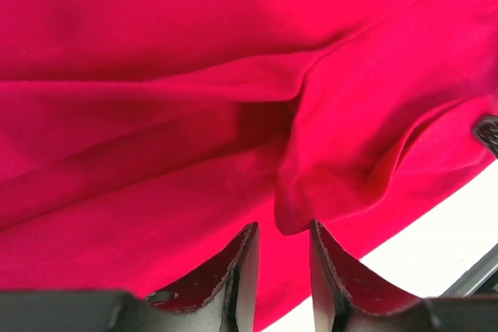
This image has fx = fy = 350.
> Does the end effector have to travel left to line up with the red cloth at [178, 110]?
Yes
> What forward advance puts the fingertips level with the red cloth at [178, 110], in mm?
21
